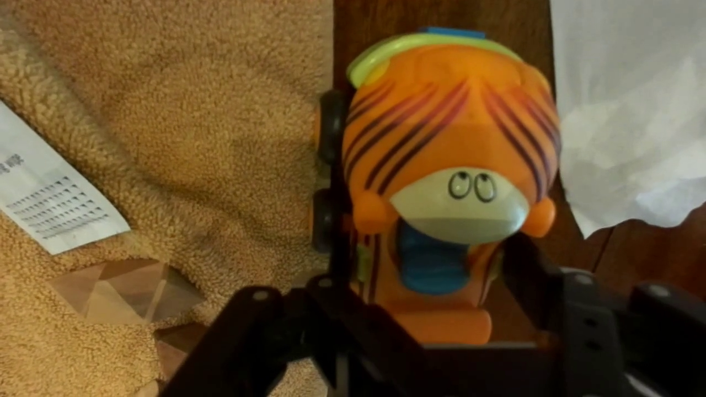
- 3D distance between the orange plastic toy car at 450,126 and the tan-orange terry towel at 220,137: 9.8 cm
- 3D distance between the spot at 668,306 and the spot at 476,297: 6.3 cm
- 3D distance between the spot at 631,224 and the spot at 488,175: 14.6 cm
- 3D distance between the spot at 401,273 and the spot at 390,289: 1.0 cm
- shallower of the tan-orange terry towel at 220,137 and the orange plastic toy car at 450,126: The orange plastic toy car
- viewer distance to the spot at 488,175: 12.4 cm
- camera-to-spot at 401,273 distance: 14.5 cm
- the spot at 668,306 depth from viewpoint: 10.7 cm
